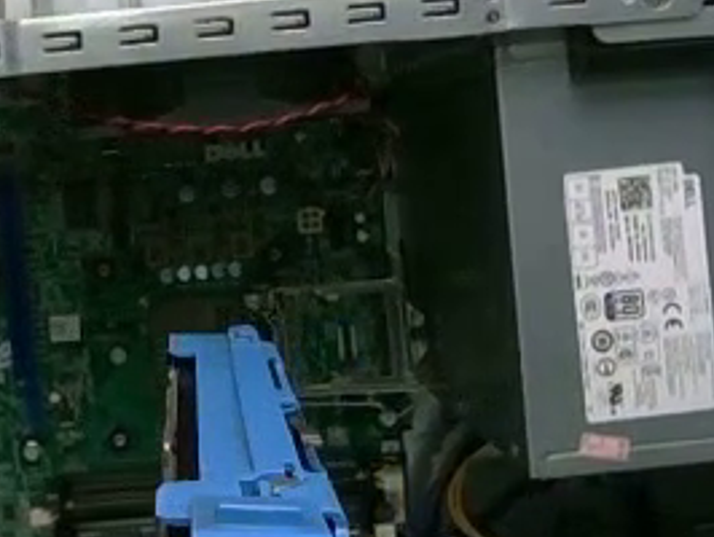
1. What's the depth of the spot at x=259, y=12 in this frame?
roughly 11.9 inches
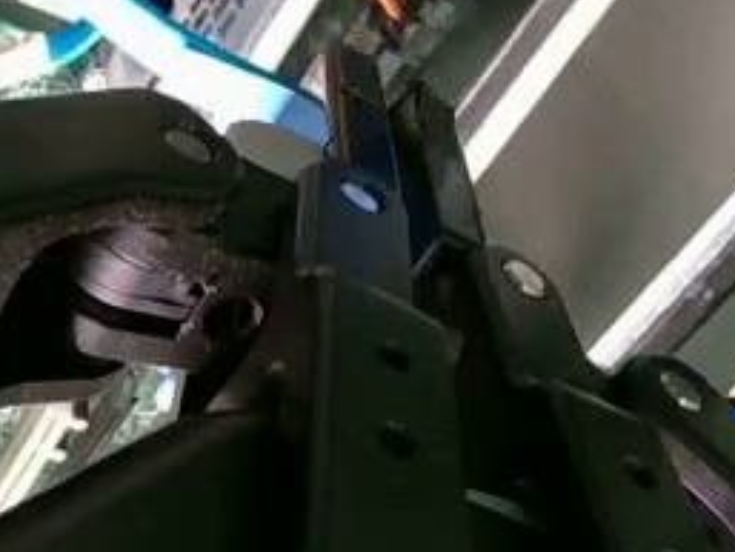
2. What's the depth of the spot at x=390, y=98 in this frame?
roughly 6.8 inches
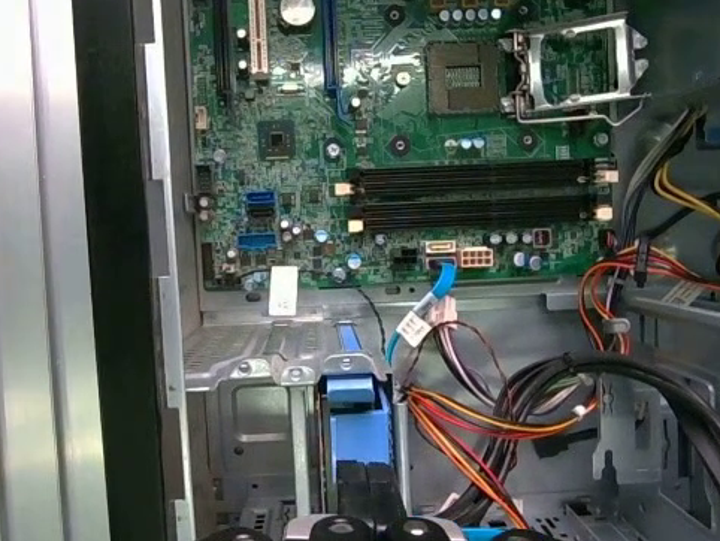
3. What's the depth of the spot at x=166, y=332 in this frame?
roughly 7.7 inches
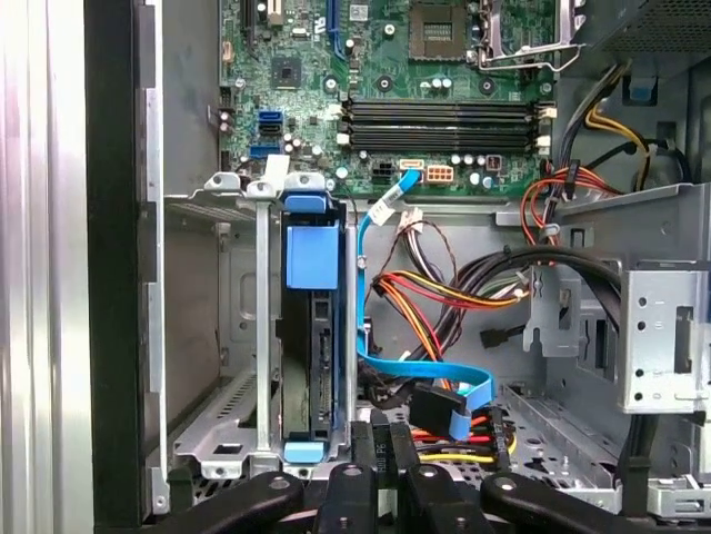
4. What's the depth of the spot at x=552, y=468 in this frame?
roughly 8.6 inches
